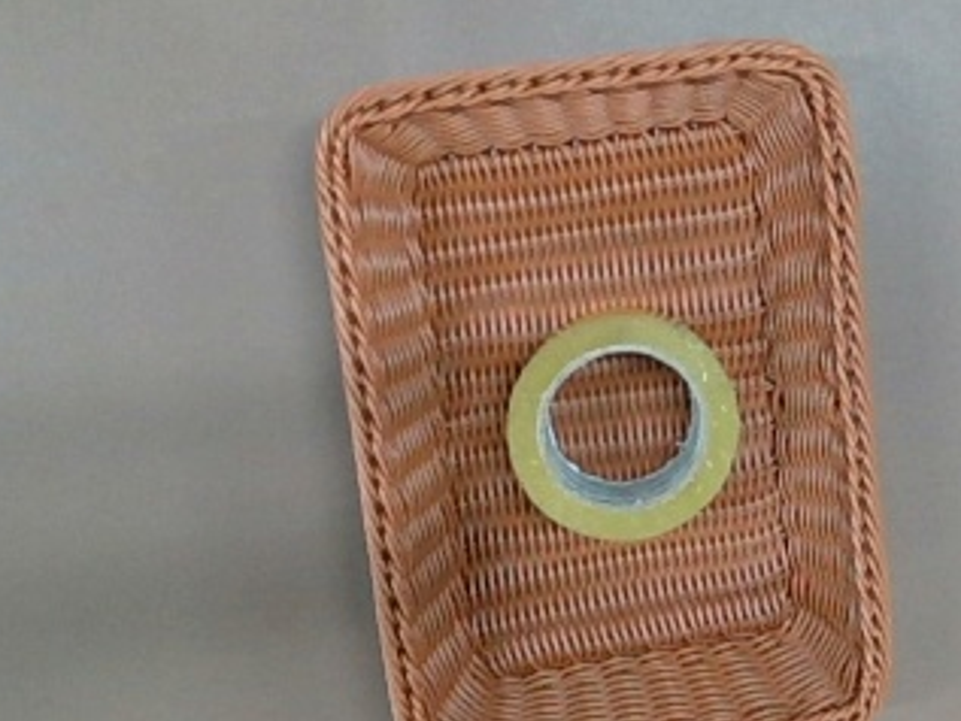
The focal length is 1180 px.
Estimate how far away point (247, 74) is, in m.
0.582
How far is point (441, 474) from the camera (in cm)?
60.6
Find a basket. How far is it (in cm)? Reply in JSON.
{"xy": [504, 207], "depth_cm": 59.4}
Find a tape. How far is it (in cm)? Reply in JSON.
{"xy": [607, 510], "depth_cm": 58.5}
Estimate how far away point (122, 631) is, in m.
0.620
